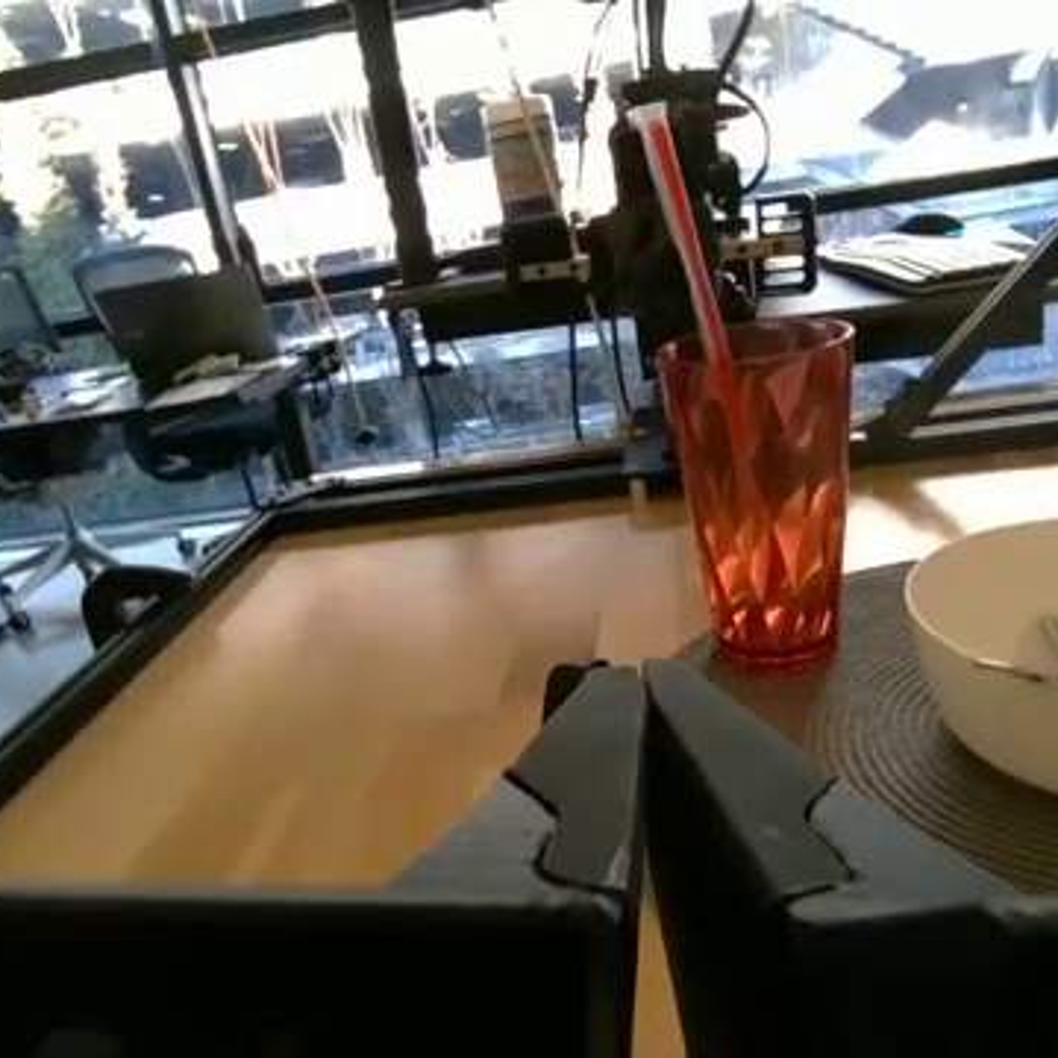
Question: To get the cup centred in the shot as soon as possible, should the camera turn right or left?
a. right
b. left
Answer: a

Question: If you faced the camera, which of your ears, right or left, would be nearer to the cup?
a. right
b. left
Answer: b

